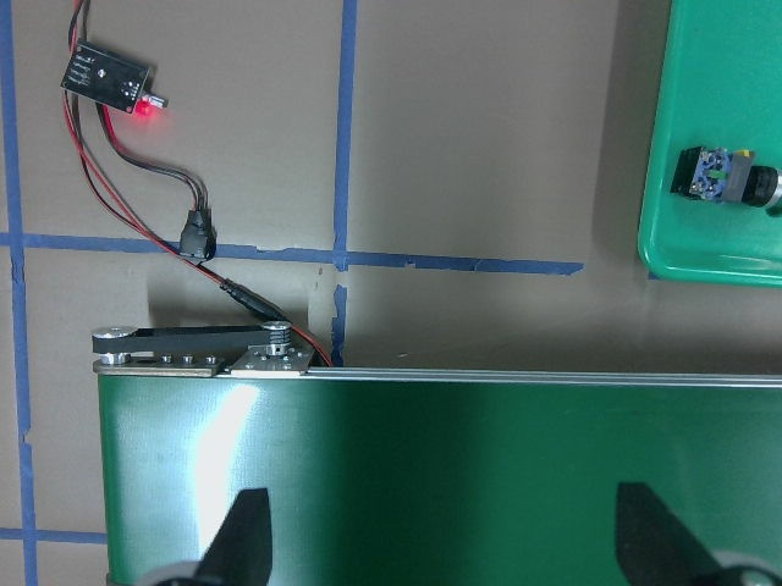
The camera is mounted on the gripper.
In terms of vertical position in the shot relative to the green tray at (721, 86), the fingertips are further down.
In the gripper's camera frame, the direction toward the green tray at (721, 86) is up.
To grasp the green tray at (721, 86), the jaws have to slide right.
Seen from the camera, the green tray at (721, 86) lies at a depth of 416 millimetres.
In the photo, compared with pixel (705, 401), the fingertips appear lower.
